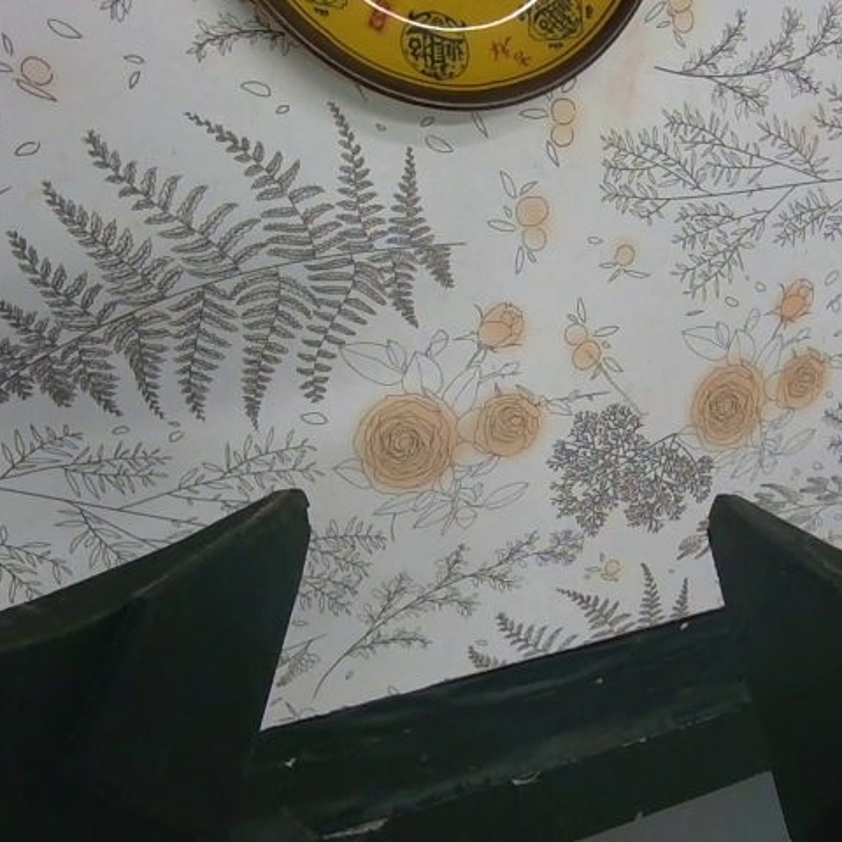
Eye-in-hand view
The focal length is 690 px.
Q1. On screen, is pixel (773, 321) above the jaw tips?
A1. yes

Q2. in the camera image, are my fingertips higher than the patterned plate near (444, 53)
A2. no

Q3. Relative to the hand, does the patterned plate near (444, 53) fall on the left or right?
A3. left

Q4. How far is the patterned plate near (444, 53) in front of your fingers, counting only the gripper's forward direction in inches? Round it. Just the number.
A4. 6

